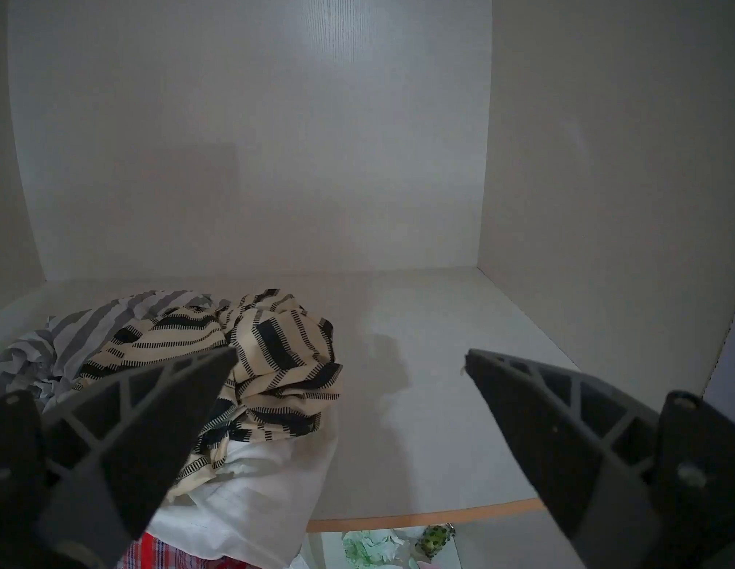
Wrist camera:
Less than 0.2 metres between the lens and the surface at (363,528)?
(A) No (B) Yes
A
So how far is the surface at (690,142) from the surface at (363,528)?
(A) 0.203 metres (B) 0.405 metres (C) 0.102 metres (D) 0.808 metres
B
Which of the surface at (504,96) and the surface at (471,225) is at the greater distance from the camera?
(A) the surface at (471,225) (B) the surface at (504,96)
A
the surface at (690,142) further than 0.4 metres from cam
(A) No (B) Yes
A
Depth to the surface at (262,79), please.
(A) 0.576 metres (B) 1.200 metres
A
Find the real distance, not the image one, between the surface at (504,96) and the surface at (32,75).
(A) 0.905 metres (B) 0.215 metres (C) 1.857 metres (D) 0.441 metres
A
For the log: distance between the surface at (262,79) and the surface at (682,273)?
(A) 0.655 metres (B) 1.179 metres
A
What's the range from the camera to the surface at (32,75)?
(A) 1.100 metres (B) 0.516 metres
B
